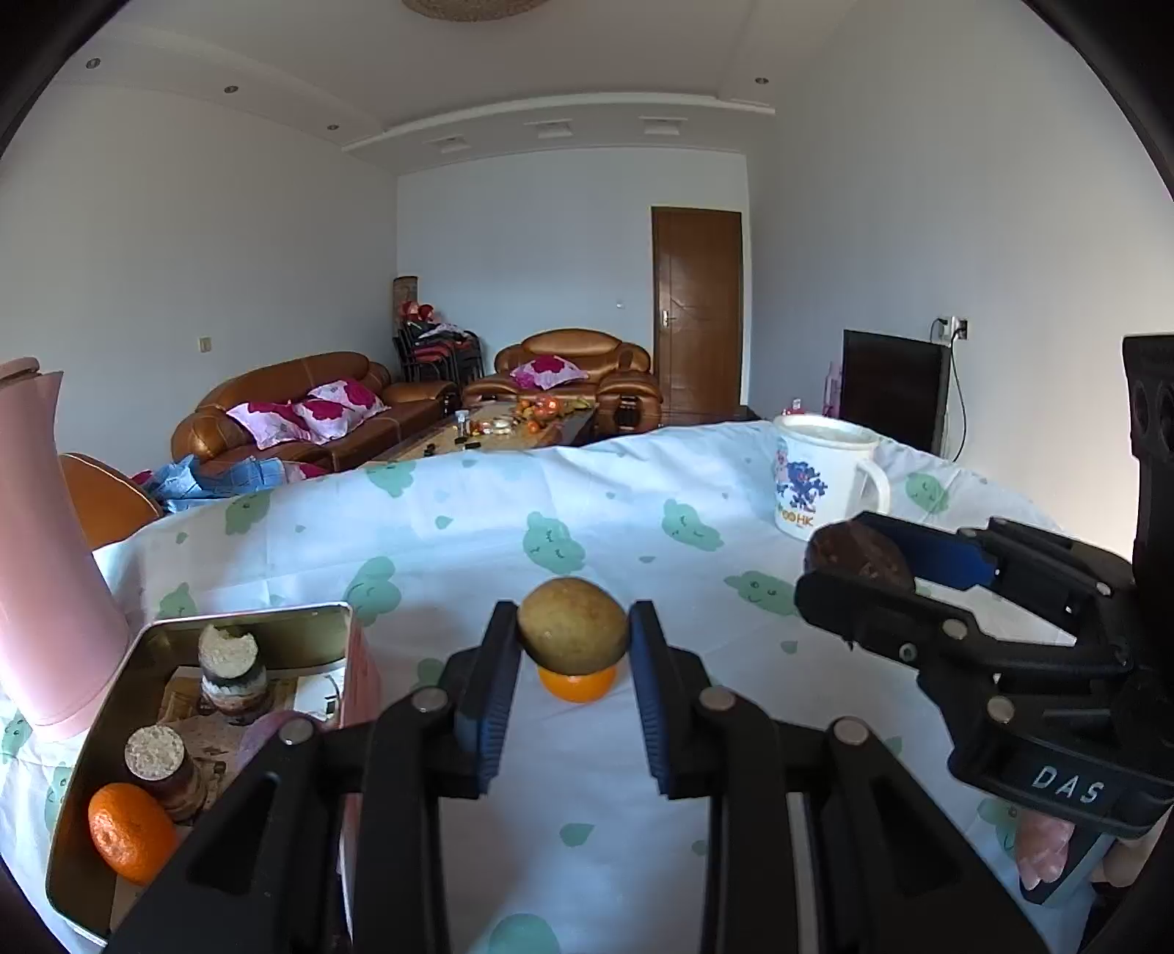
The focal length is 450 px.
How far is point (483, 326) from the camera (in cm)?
414.8
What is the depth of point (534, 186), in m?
3.595
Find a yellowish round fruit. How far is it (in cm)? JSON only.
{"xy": [572, 627], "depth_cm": 10.4}
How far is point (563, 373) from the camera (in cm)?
342.7
